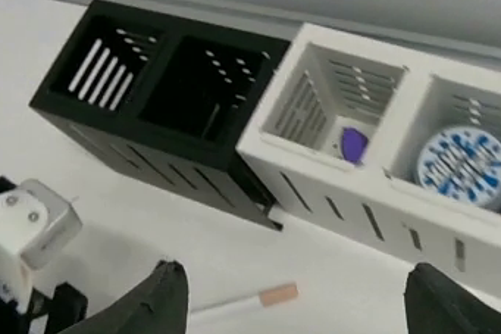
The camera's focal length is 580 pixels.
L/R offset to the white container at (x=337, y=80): right: 28 millimetres
